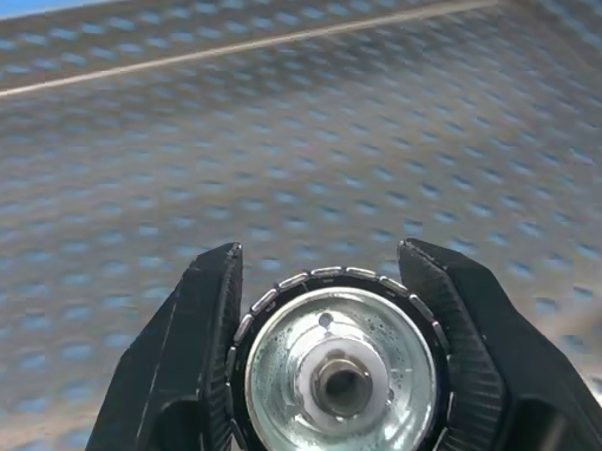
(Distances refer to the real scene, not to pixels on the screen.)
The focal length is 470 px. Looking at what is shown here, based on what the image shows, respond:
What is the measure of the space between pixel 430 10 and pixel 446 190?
153 millimetres

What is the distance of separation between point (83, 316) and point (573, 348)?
186 mm

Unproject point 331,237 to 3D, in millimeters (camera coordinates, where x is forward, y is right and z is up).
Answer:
(207, 13, -5)

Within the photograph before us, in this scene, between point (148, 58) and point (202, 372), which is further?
point (148, 58)

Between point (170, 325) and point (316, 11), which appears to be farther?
point (316, 11)

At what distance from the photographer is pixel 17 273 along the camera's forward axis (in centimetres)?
19.0

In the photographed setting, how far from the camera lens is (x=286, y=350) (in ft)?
0.260

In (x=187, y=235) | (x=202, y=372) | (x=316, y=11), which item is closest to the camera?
(x=202, y=372)

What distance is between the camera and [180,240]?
20.3cm

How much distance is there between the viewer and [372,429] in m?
0.076

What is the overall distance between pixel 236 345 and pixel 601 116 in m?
0.256

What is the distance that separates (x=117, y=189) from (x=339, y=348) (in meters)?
0.174

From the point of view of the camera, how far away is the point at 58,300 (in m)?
0.184

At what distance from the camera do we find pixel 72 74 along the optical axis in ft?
0.866

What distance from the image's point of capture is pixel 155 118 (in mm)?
246

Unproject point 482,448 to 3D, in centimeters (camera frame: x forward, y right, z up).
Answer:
(6.6, 2.4, -3.0)

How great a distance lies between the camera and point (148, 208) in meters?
0.212

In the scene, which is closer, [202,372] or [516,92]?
[202,372]

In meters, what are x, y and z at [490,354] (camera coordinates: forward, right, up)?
(0.064, 0.025, -0.017)

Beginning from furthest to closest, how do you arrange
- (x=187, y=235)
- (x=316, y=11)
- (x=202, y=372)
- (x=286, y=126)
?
(x=316, y=11) > (x=286, y=126) > (x=187, y=235) > (x=202, y=372)

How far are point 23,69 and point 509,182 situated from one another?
26.9cm

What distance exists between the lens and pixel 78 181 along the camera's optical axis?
0.221 meters
